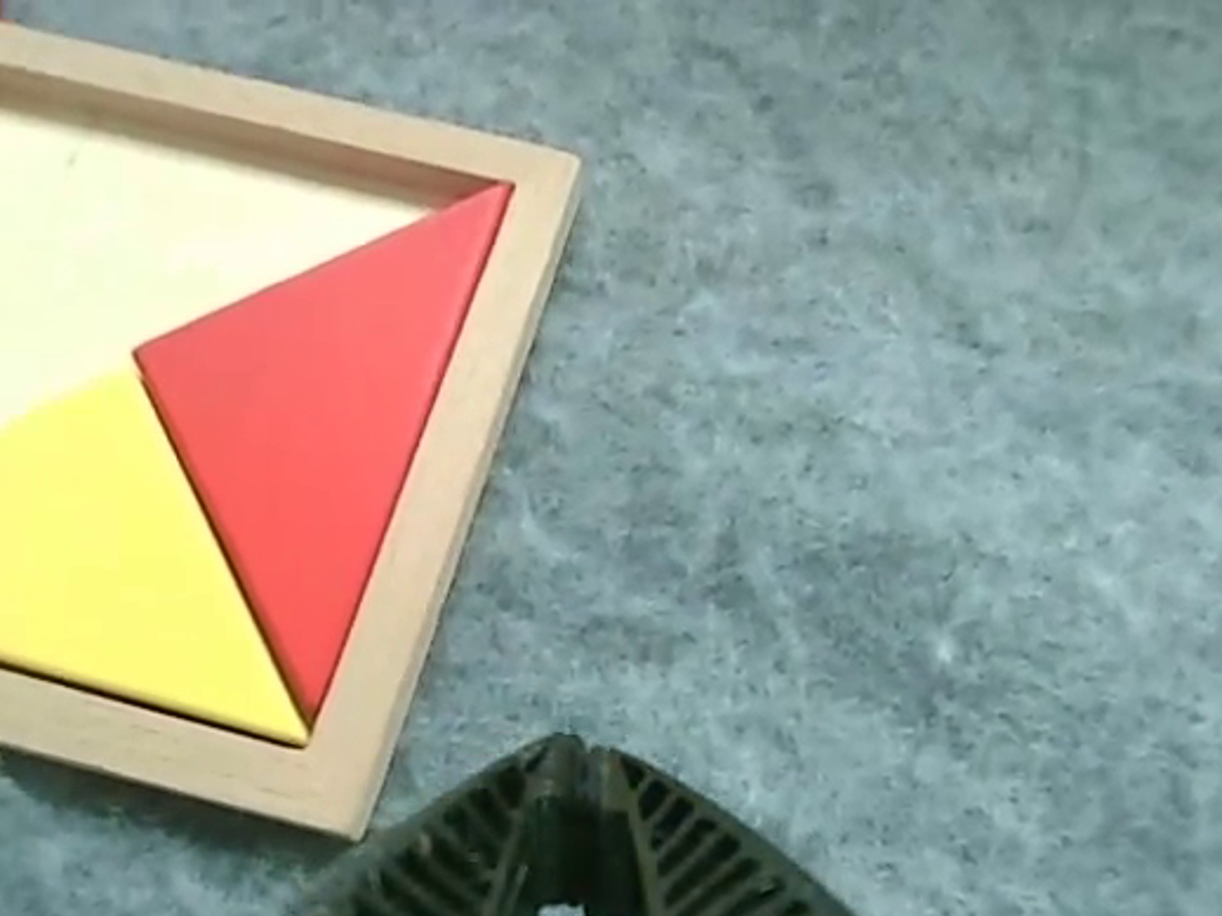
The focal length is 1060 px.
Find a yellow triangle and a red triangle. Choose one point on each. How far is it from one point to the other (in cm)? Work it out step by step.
Yellow triangle: pixel (64, 530), depth ≈ 15.6 cm
Red triangle: pixel (335, 389), depth ≈ 16.6 cm
Offset in the image plane ≈ 4.3 cm
Depth offset = 16.6 - 15.6 = 1.0 cm
Total distance = √(offset in the image plane² + depth offset²) = √(4.3² + 1.0²) = 4.4 cm
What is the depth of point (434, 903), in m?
0.097
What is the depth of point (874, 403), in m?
0.179
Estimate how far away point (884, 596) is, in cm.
16.6
